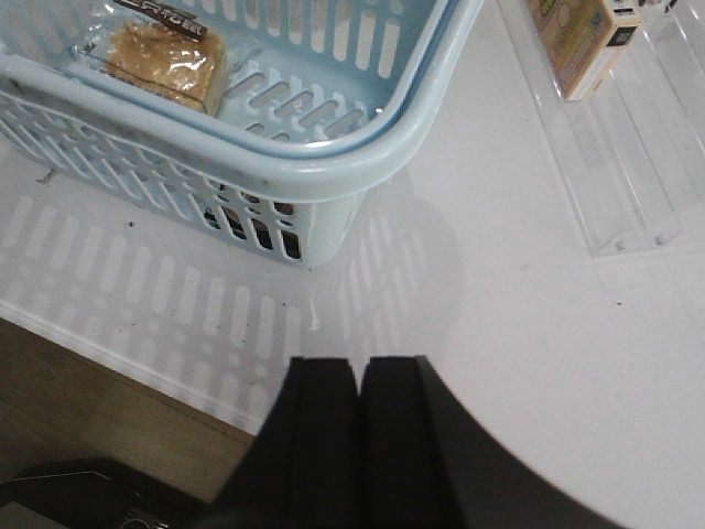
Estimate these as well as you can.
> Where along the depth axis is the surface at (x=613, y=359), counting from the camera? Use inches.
14.9 inches
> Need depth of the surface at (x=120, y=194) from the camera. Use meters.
0.385 meters
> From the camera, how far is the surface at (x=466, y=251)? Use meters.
0.404 meters
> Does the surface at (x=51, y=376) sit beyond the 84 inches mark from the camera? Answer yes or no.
No
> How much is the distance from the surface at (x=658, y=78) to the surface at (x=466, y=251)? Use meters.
0.254 meters
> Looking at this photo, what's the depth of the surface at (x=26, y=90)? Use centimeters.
22.0 centimeters
